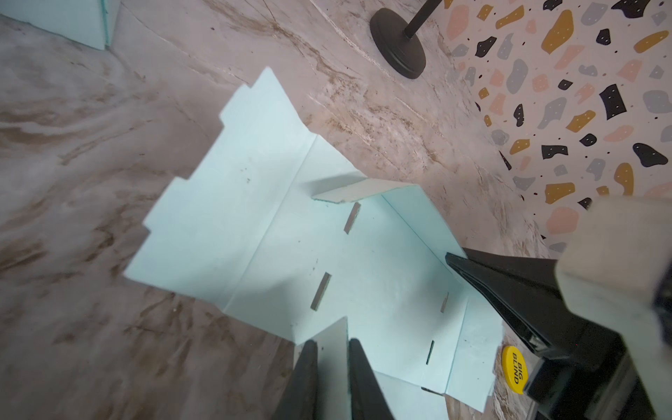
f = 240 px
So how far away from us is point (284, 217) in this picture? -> About 13.4 centimeters
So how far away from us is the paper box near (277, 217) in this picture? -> About 13.1 centimeters
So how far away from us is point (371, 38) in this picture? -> About 36.0 centimeters
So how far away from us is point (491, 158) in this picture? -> About 48.0 centimeters
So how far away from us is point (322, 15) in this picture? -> About 30.9 centimeters
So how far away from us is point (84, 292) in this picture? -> About 12.2 centimeters
